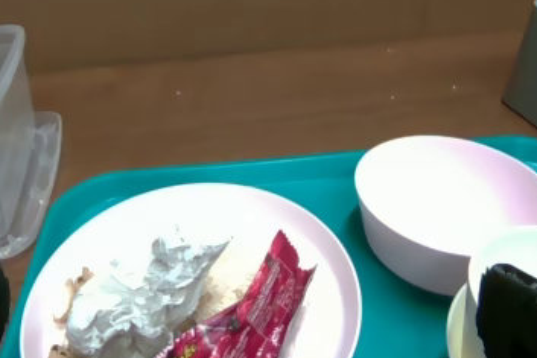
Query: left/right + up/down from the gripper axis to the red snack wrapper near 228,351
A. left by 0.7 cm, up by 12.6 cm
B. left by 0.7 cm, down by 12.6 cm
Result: B
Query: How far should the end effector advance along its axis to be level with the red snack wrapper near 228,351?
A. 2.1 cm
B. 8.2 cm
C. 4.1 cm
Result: B
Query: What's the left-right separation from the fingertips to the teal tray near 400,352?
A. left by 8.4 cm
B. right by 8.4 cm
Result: B
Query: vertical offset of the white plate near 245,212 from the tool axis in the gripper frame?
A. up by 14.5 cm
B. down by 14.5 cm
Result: B
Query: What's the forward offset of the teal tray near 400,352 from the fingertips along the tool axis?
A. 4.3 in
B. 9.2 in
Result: A
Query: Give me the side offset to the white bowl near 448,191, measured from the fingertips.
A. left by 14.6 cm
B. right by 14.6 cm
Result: B
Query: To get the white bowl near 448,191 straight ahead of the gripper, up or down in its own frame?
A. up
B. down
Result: B
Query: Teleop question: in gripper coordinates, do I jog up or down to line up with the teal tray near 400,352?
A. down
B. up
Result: A
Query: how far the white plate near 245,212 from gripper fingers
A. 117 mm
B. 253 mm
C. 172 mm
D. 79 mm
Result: B
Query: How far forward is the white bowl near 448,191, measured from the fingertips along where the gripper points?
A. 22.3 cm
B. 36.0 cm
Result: A
